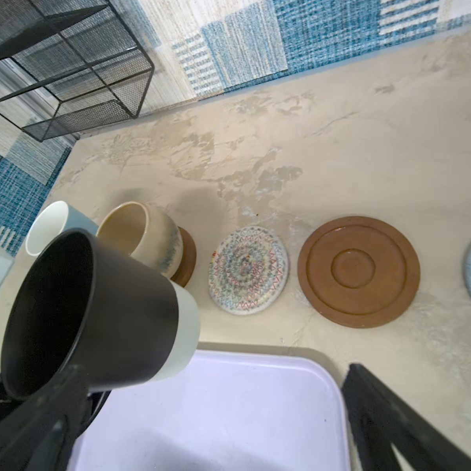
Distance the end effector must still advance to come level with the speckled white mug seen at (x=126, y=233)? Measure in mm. Roughly 263 mm ahead of the tips.
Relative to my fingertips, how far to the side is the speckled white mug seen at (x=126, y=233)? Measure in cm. I'd say 12.5 cm left.
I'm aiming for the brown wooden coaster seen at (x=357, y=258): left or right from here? Hmm, right.
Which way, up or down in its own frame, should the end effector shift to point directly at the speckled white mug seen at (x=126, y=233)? Move the gripper down.
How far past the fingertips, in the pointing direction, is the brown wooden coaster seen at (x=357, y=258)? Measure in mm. 174 mm in the pointing direction.
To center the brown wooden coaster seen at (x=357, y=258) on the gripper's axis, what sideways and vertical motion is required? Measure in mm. You'd move 146 mm right and 58 mm down.
